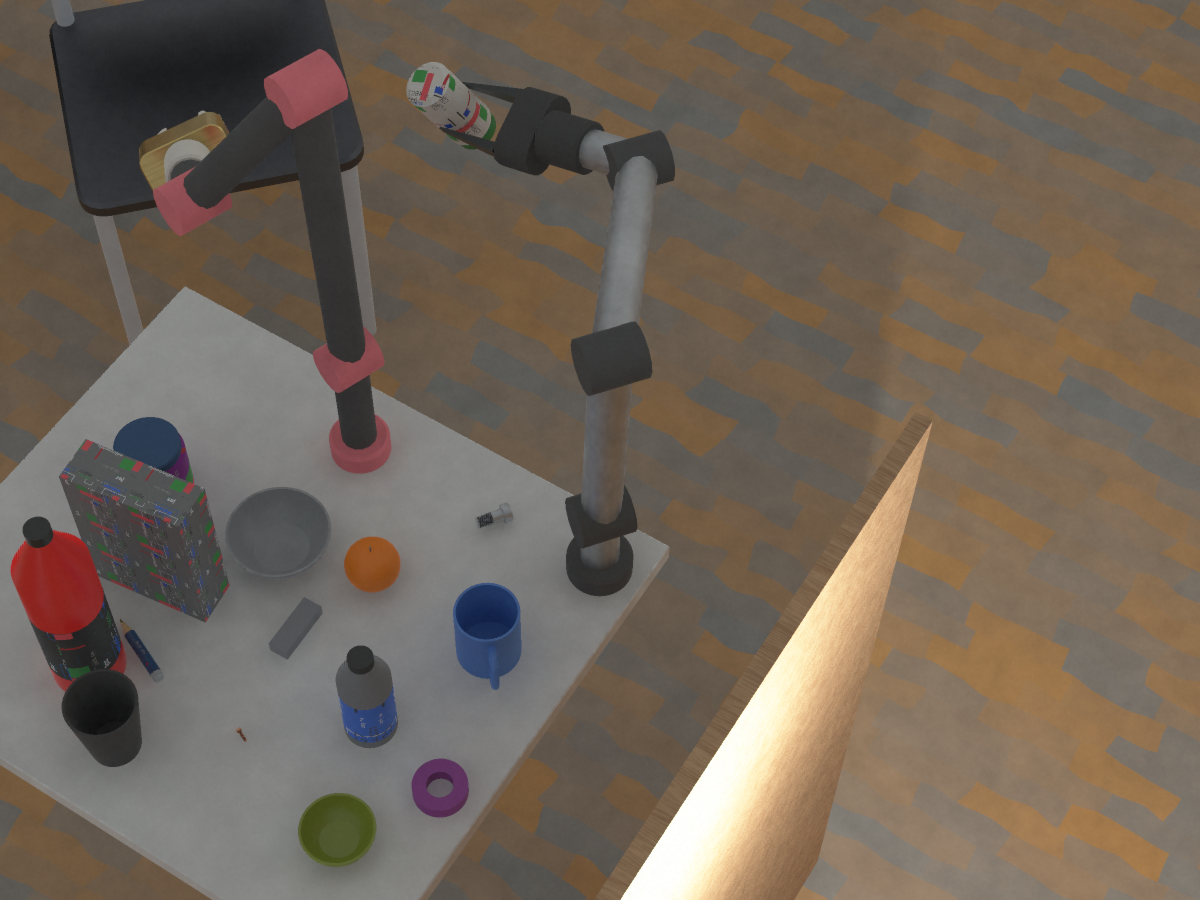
### Compute the depth of the bowl near <278, 532> in camera coordinates.
a: 2.64 metres
b: 5.28 metres
a

### Compute the depth of the marker near <142, 653> in camera coordinates.
a: 2.53 metres
b: 4.76 metres
c: 8.92 metres
d: 16.75 metres
a

### Compute the depth of the spot at <346, 841> in camera coordinates.
a: 2.42 metres
b: 8.29 metres
c: 4.48 metres
d: 1.31 metres
a

### Compute the depth of the bolt near <495, 516> in camera coordinates.
a: 2.64 metres
b: 4.76 metres
c: 0.81 metres
d: 1.47 metres
a

### Compute the depth of the spot at <358, 419> in camera coordinates.
a: 2.62 metres
b: 4.54 metres
a

### Compute the depth of the spot at <462, 768> in camera coordinates.
a: 1.45 metres
b: 2.45 metres
b

### Estimate the camera's range to the spot at <96, 759>.
a: 7.12 metres
b: 2.46 metres
c: 4.19 metres
b

### How far is the bolt near <495, 516> located from the bowl near <278, 532>?
a: 0.15 metres
b: 0.27 metres
c: 0.48 metres
b

